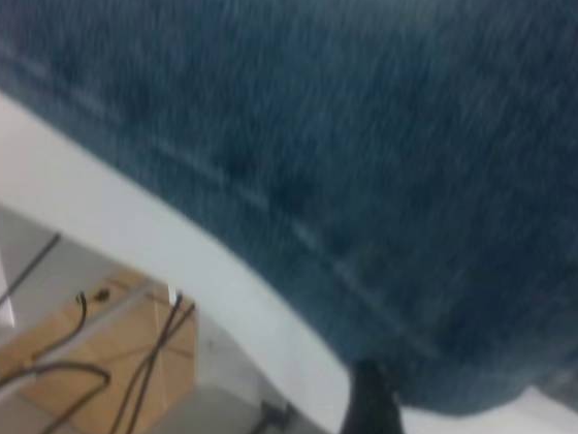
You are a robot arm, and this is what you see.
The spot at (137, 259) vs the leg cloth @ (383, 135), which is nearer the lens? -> The leg cloth @ (383, 135).
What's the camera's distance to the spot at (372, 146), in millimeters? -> 125 millimeters.
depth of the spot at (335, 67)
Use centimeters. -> 12.2 centimeters.
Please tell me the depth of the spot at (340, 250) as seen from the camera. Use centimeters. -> 13.9 centimeters.
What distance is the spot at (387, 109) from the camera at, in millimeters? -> 120 millimeters.
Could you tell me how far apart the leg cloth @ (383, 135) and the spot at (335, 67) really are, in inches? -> 0.6 inches.
